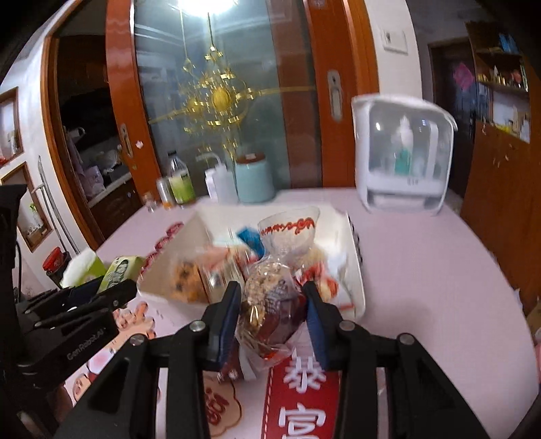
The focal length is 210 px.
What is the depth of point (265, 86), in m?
0.511
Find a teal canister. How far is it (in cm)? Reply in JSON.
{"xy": [252, 168], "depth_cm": 54.6}
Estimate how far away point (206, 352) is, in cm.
6.8
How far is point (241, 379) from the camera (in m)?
0.205
